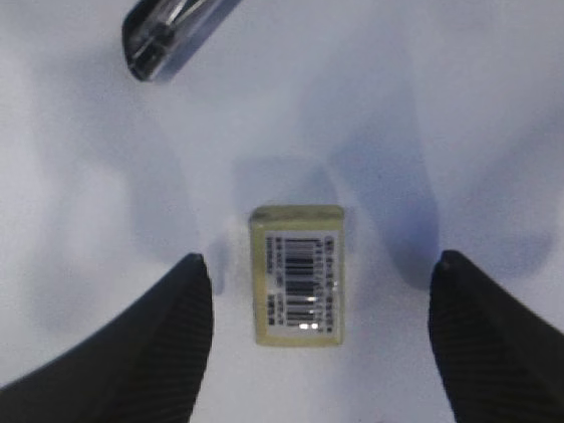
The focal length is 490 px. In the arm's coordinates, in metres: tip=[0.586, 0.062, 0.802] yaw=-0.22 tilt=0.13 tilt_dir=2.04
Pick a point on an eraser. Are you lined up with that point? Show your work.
Eraser: at (298, 275)
Going straight down, the gripper lands at: (319, 265)
Offset right in the picture ≈ -0.004 m
Offset up in the picture ≈ 0.001 m
Picture right, in the arm's axes = (cos(yaw), sin(yaw)) = (cos(-0.22), sin(-0.22)) = (0.976, -0.218)
Picture up, in the arm's axes = (-sin(yaw), cos(yaw)) = (0.218, 0.976)
Move = offset right × picture right + offset up × picture up = -0.004 × (0.976, -0.218) + 0.001 × (0.218, 0.976) = (-0.004, 0.002) m
Goal = tip + move = (0.586, 0.062) + (-0.004, 0.002) = (0.582, 0.064) m
Length of the move = √((-0.004)² + 0.002²) = 0.004 m
Lined up (within 0.02 m)? 0.004 < 0.02, so yes
